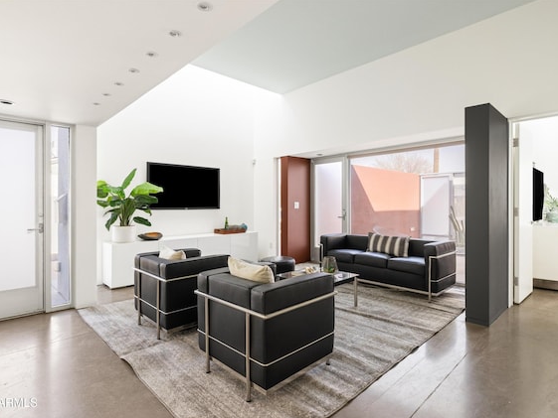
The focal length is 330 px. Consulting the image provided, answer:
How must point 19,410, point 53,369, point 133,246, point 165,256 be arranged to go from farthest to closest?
point 133,246 → point 165,256 → point 53,369 → point 19,410

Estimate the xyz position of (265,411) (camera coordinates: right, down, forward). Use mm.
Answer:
(-86, 1257, 2031)

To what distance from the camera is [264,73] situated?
5.71 m

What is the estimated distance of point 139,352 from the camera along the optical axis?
2.84 m

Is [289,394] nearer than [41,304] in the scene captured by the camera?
Yes

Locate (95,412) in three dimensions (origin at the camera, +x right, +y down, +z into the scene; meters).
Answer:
(-1.14, 1.27, 2.06)

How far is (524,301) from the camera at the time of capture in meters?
4.23

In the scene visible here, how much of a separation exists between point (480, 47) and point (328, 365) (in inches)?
167

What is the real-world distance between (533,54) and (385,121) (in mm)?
1934

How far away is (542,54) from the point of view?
366 centimetres

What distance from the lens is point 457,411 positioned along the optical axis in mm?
2019

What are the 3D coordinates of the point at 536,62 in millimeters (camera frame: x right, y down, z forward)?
(2949, -1685, 3709)

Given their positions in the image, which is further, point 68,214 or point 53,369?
point 68,214

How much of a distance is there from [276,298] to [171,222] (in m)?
4.46

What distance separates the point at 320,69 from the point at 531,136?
3.33 m

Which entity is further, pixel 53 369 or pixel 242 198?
pixel 242 198

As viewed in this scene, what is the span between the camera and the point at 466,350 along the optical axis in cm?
284

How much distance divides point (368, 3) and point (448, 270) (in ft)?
11.4

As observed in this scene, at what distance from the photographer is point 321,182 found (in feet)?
23.6

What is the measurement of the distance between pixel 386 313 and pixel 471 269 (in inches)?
41.0

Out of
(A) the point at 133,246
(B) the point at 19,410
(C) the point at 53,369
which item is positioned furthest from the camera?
(A) the point at 133,246

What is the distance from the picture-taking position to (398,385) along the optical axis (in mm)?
2312

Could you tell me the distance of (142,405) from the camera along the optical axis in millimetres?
2119
